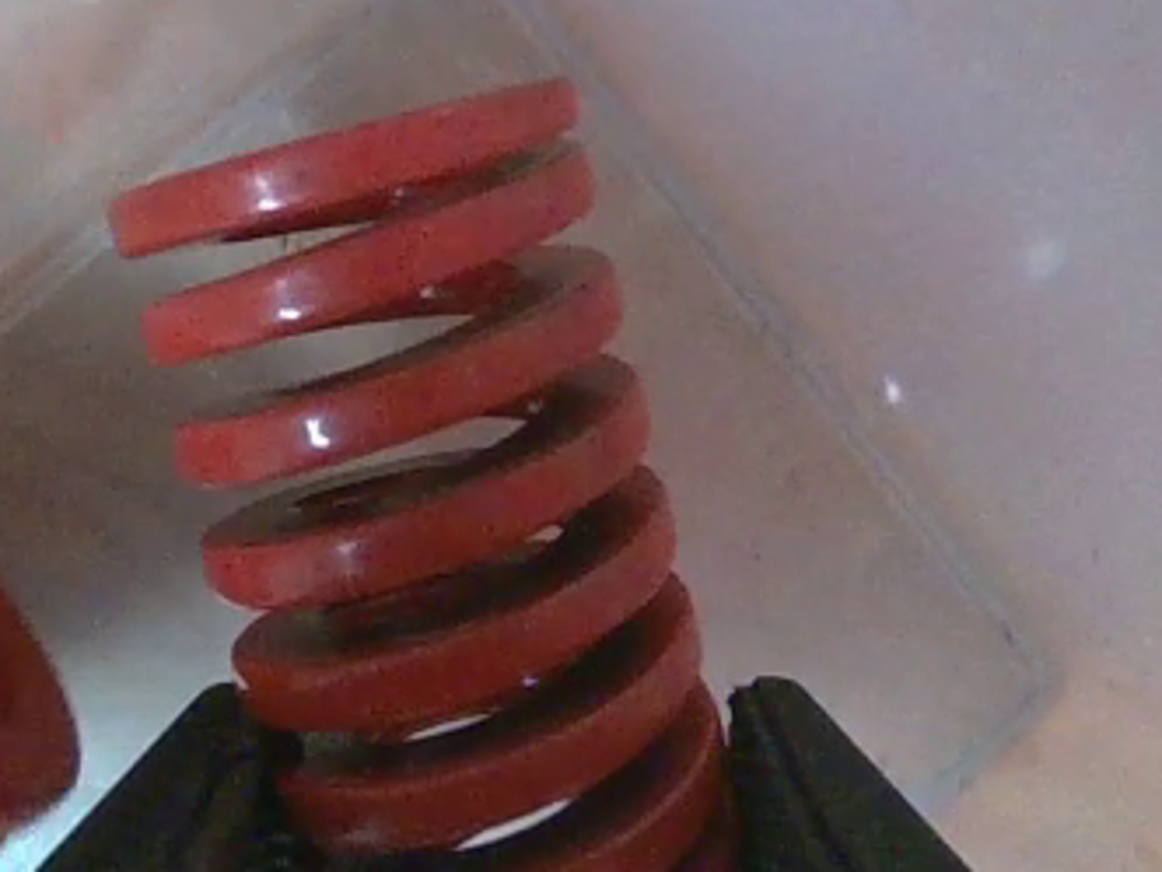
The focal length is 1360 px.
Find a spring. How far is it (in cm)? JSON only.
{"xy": [467, 660], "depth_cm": 7.8}
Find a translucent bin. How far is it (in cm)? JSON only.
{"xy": [1114, 222], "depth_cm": 12.2}
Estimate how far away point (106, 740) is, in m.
0.109
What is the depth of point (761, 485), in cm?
11.8
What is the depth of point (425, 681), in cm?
7.8
